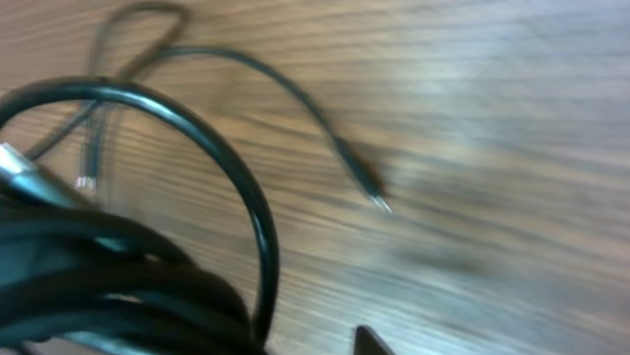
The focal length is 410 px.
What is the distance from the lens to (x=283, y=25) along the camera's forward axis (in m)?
0.22

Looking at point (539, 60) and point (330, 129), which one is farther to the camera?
point (330, 129)

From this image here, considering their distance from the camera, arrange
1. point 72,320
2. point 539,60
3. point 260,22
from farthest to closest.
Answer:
1. point 260,22
2. point 539,60
3. point 72,320

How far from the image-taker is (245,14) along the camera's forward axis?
0.22m

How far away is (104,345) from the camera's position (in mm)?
76

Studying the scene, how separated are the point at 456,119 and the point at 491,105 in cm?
1.5

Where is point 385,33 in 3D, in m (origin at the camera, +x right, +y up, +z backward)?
(0.033, 0.067, -0.195)

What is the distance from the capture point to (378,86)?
200 mm

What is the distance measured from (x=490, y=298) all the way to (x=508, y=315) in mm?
10

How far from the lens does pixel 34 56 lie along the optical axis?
0.30 metres

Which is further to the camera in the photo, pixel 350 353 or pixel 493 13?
pixel 350 353

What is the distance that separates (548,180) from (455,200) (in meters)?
0.04

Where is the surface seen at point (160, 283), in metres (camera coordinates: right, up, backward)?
(-0.032, -0.022, -0.082)

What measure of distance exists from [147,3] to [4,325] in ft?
0.76

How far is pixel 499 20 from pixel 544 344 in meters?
0.14

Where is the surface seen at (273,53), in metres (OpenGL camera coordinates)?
(-0.022, 0.066, -0.220)

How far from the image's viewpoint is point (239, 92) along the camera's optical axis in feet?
0.76

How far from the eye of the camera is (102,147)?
11.15 inches

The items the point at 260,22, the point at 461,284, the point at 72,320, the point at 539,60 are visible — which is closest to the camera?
the point at 72,320

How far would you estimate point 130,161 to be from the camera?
0.899 ft

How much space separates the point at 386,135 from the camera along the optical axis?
20.1 centimetres

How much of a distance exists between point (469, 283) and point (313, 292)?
0.08 metres

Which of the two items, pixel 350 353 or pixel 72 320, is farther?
pixel 350 353
